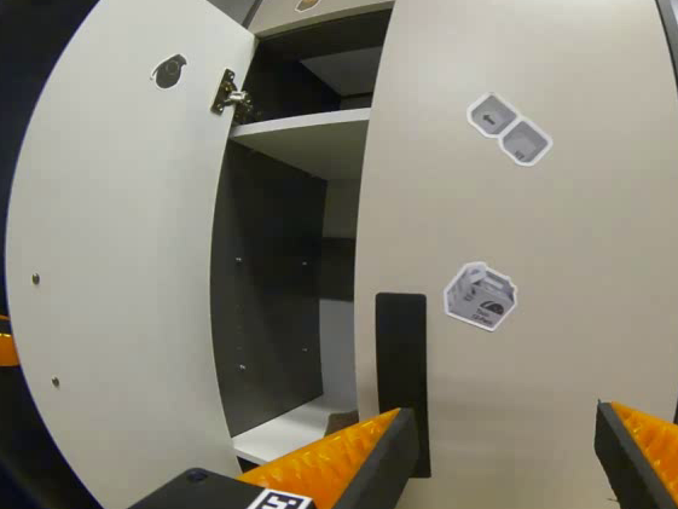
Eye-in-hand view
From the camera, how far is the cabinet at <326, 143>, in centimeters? 48.6cm.
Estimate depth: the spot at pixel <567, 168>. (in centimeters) Approximately 24.0cm.
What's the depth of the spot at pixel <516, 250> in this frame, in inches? About 10.0in.
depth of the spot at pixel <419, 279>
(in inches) Maybe 11.0in.
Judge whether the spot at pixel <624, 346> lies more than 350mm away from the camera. No.
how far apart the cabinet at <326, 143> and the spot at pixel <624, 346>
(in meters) My estimate is 0.427m.
